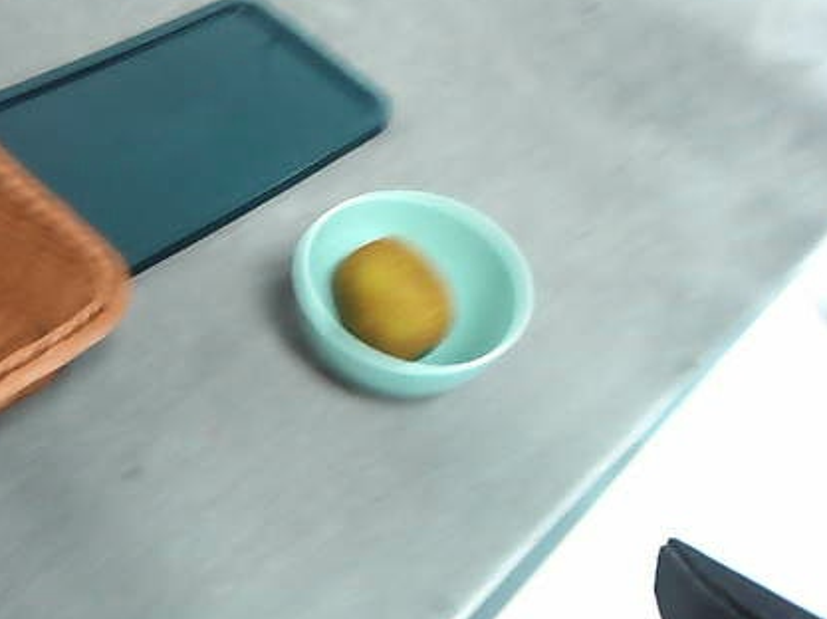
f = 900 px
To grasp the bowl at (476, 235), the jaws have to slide right.
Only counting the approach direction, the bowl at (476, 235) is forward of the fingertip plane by 382 mm.
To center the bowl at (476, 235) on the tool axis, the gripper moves 82 mm to the right and 42 mm down.
